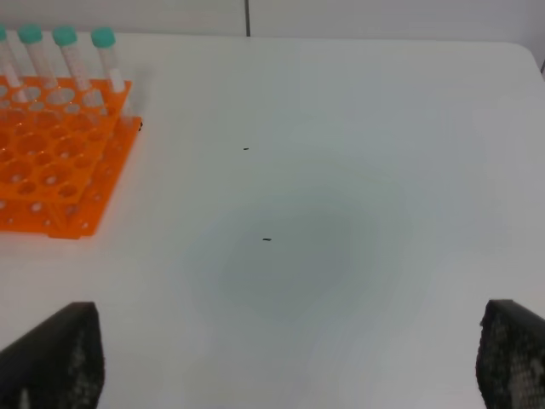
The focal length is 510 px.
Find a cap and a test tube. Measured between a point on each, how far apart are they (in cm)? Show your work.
Cap: pixel (103, 36), depth ≈ 47.7 cm
Test tube: pixel (65, 37), depth ≈ 47.8 cm
Offset in the image plane ≈ 3.6 cm
Depth offset = 47.8 - 47.7 = 0.1 cm
Distance = √(offset in the image plane² + depth offset²) = √(3.6² + 0.1²) = 3.6 cm
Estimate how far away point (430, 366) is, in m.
0.38
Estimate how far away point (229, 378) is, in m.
0.38
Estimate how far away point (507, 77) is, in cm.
59.9
